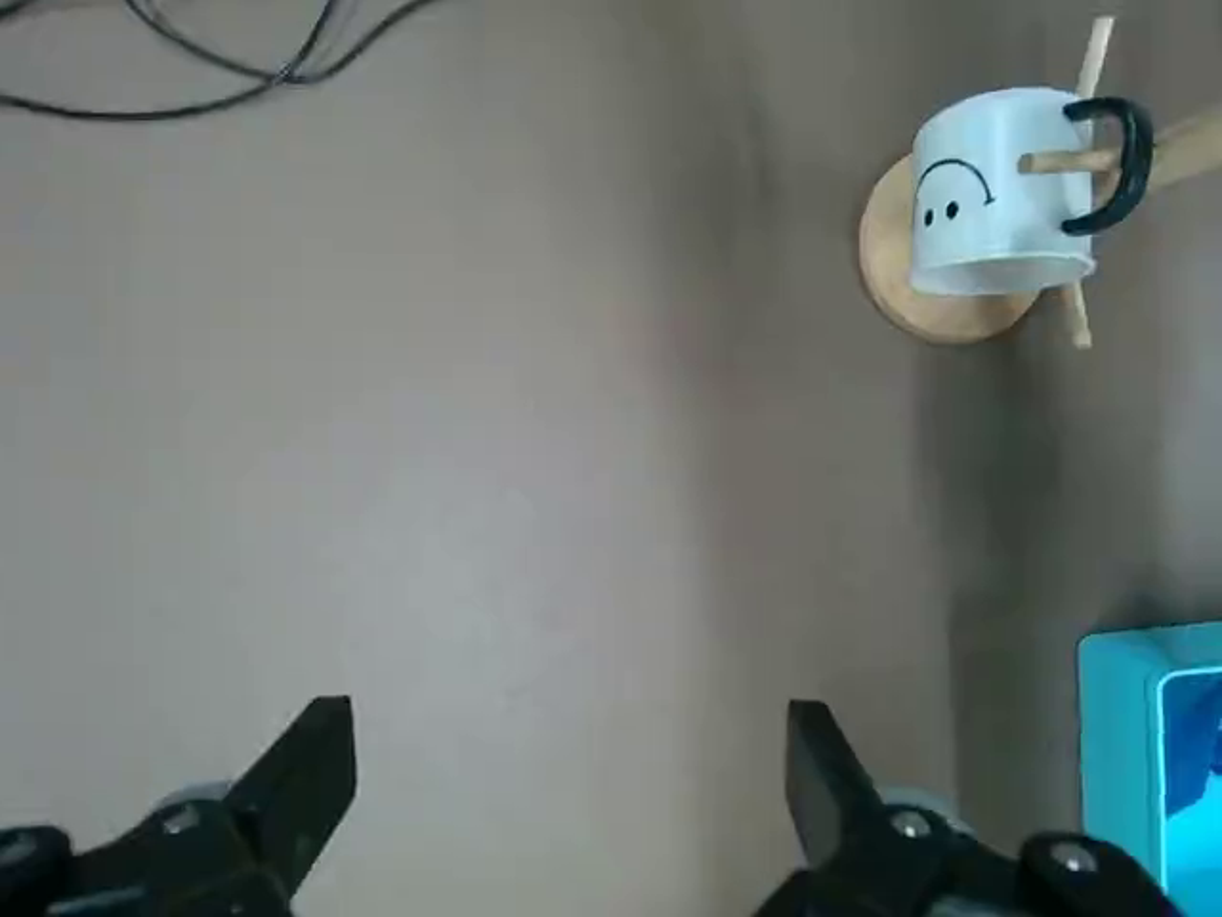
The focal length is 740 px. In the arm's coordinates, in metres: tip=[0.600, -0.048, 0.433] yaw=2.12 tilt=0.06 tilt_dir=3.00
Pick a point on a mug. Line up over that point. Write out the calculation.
Mug: at (995, 228)
Where the gripper would land: (593, 487)
Gap right in the picture ≈ 0.208 m
Gap up in the picture ≈ 0.153 m
Picture right, in the arm's axes = (cos(yaw), sin(yaw)) = (cos(2.12), sin(2.12)) = (-0.522, 0.853)
Picture up, in the arm's axes = (-sin(yaw), cos(yaw)) = (-0.853, -0.522)
Move = gap right × picture right + gap up × picture up = 0.208 × (-0.522, 0.853) + 0.153 × (-0.853, -0.522) = (-0.239, 0.098) m
Goal = tip + move = (0.600, -0.048) + (-0.239, 0.098) = (0.361, 0.050) m
Distance to move = √((-0.239)² + 0.098²) = 0.258 m
Lined up already (within 0.02 m)? 0.258 ≥ 0.02, so no
